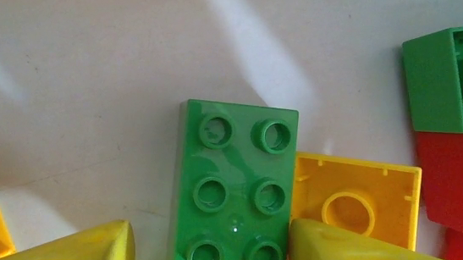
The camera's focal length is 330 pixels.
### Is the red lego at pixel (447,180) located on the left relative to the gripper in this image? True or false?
false

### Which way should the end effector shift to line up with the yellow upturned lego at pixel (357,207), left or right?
right

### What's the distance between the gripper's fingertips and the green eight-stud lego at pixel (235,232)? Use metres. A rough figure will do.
It measures 0.01 m.

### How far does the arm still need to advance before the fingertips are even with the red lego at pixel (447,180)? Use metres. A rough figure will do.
The red lego at pixel (447,180) is 0.02 m ahead.

